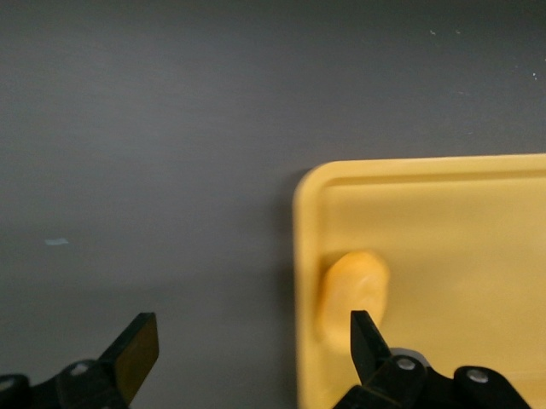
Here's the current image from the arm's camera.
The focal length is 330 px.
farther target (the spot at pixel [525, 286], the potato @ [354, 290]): the spot at pixel [525, 286]
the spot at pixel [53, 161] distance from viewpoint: 0.30 m
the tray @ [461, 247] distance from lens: 0.32 m
